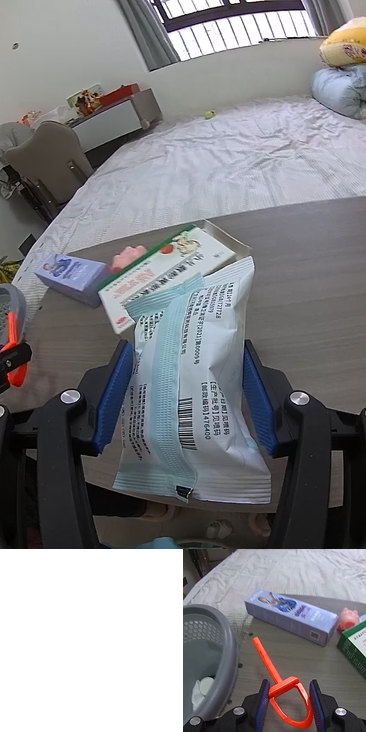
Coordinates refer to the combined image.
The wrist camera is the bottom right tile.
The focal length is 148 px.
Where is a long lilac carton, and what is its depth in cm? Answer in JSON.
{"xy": [290, 618], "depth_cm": 21.1}
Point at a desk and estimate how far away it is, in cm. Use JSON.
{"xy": [314, 668], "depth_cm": 19.6}
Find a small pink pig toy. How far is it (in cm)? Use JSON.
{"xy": [348, 618], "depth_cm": 21.2}
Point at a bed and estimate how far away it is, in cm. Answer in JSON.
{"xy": [314, 563], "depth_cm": 63.2}
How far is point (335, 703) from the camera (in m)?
0.087
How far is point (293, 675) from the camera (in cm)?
19.1
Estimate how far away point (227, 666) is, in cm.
17.0
